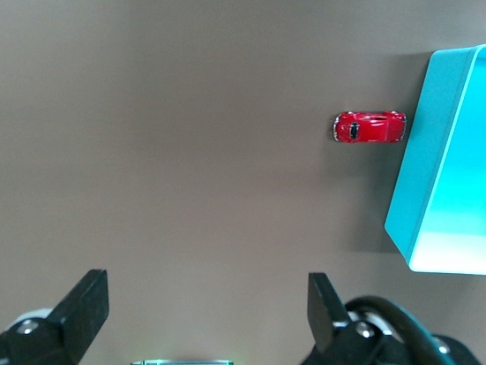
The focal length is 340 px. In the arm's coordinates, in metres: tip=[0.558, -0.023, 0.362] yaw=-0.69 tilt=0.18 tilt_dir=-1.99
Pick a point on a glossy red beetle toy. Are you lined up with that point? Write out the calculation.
Glossy red beetle toy: at (353, 126)
Spot straight below the gripper: (211, 124)
Offset right in the picture ≈ 0.210 m
Offset up in the picture ≈ -0.006 m
Picture right, in the arm's axes = (cos(yaw), sin(yaw)) = (cos(-0.69), sin(-0.69)) = (0.771, -0.637)
Picture up, in the arm's axes = (-sin(yaw), cos(yaw)) = (0.637, 0.771)
Move = offset right × picture right + offset up × picture up = 0.210 × (0.771, -0.637) + (-0.006) × (0.637, 0.771) = (0.158, -0.138) m
Target = tip + move = (0.558, -0.023) + (0.158, -0.138) = (0.716, -0.161) m
Length of the move = √(0.158² + (-0.138)²) = 0.210 m
Lined up (within 0.02 m)? 0.210 ≥ 0.02, so no
